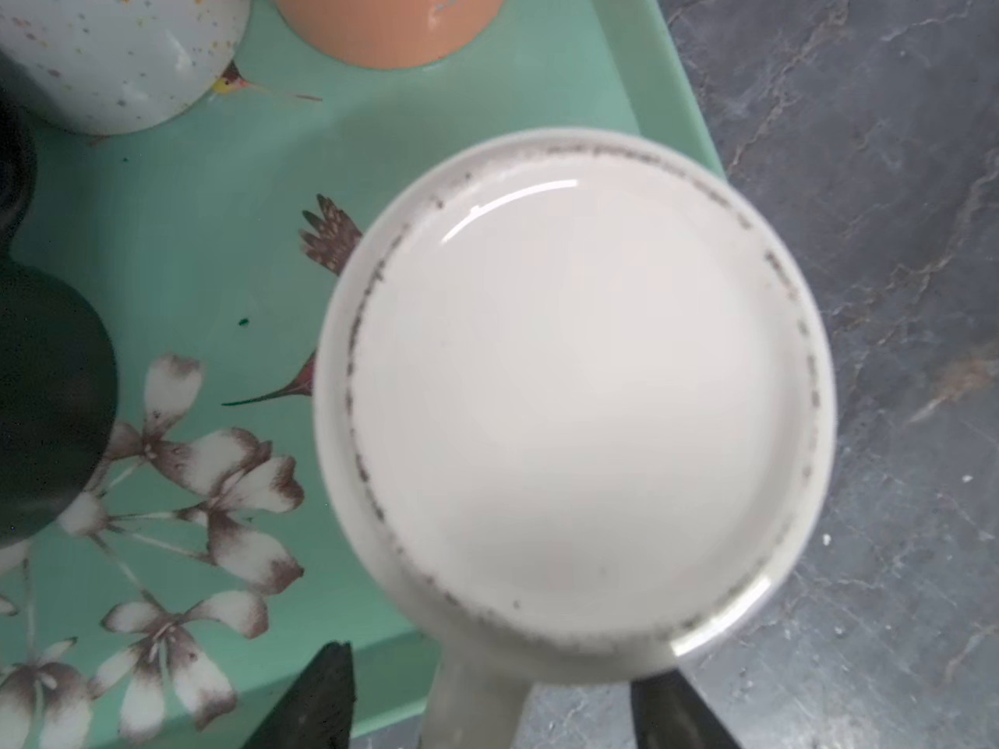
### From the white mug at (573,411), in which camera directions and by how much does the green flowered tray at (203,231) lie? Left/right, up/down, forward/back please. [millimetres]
Left: 104 mm, up: 46 mm, forward: 87 mm

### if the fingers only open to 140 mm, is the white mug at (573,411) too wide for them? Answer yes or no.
No

